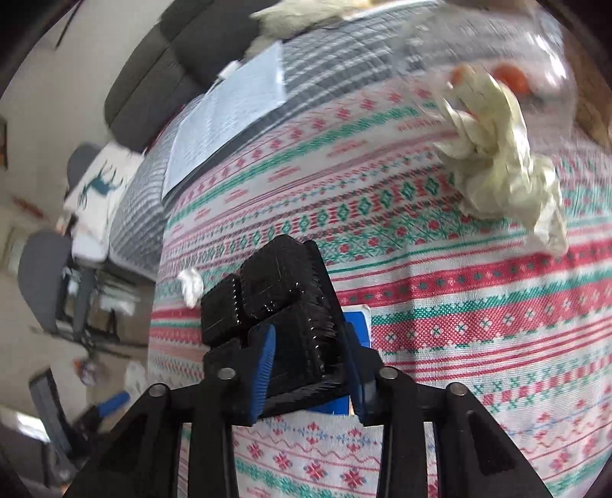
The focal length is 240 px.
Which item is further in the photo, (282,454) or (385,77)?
(385,77)

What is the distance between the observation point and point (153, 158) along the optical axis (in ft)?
1.672

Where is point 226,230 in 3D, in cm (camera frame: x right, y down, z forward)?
(-9.2, -4.4, 25.4)

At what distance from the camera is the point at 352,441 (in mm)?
117

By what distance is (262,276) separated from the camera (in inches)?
5.42

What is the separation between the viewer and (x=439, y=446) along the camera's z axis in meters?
0.053

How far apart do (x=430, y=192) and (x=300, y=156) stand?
13.9 cm

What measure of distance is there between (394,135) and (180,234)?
31.5cm

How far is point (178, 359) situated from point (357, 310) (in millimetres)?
225

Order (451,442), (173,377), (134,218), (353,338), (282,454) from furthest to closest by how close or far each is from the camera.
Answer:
(134,218) > (173,377) > (282,454) > (353,338) > (451,442)

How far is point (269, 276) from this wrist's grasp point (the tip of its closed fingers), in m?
0.040

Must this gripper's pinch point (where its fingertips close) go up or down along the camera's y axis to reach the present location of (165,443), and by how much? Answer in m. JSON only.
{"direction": "down", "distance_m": 0.017}

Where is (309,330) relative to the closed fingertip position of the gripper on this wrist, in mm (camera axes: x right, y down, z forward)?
(0, -8, -21)

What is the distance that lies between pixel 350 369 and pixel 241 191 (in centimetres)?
23.9

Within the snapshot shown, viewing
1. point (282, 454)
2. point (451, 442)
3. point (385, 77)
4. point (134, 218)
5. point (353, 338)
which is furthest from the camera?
point (134, 218)

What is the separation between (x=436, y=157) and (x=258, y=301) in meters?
0.160

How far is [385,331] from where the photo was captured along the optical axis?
132 millimetres

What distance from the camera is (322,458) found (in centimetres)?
12.2

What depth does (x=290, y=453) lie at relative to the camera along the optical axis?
5.29 inches

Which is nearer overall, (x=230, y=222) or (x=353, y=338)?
(x=353, y=338)

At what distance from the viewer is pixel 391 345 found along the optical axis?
4.99 inches

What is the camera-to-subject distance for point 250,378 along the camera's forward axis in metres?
0.075

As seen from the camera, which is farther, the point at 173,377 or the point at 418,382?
the point at 173,377

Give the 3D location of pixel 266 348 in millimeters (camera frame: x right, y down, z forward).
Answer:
(-17, 33, 93)

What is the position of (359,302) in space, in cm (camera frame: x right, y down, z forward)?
(3.3, 2.1, 14.8)

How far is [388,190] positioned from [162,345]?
321mm

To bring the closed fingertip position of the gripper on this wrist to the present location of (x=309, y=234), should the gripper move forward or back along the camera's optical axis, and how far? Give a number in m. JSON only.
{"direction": "forward", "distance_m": 0.058}
